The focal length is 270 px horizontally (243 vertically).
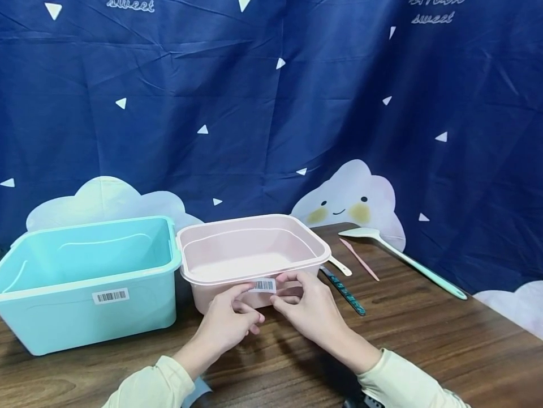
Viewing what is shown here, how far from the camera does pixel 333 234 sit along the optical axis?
0.827 metres

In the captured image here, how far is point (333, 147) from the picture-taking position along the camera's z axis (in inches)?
27.06

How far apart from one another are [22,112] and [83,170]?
15.2 centimetres

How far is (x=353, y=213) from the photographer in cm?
88.0

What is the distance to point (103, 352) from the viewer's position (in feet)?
1.390

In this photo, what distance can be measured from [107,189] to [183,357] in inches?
16.30

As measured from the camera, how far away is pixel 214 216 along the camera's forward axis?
28.12 inches

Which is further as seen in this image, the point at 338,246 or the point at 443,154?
the point at 338,246

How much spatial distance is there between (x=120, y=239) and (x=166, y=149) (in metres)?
0.241

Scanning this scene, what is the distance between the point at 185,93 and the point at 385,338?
62.5 cm

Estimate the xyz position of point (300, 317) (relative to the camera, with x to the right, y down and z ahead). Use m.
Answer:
(0.038, 0.173, 0.380)

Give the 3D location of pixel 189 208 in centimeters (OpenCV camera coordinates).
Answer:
(-21.3, 1.2, 67.9)

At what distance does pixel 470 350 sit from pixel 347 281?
0.219 metres

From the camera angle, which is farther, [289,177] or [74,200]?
[289,177]

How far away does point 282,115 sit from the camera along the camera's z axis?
626 mm

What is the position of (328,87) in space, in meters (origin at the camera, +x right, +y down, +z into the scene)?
(0.120, -0.280, 0.612)

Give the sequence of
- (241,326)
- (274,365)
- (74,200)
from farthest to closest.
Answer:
1. (74,200)
2. (274,365)
3. (241,326)

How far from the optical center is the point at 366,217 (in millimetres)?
873

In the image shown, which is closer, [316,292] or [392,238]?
[316,292]

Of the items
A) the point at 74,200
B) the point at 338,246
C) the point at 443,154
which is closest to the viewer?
the point at 74,200

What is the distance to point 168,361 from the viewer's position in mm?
307

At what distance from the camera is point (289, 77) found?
1.947 ft

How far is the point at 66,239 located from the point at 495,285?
0.866 m
